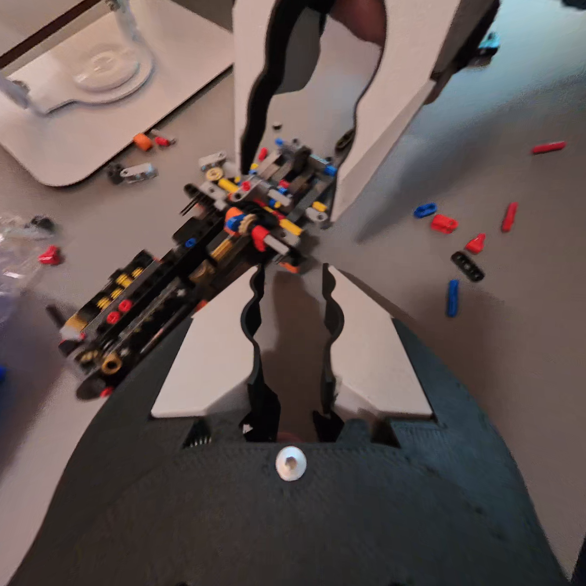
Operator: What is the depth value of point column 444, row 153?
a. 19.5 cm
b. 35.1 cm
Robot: a. 19.5 cm
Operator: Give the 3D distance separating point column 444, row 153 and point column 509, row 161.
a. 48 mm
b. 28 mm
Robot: a. 48 mm
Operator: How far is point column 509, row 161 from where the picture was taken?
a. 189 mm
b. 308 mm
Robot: a. 189 mm
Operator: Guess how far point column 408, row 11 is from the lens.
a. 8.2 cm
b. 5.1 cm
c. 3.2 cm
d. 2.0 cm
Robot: a. 8.2 cm
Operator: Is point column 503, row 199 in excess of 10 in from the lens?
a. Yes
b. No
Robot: b. No
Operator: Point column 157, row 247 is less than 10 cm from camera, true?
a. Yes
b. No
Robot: b. No
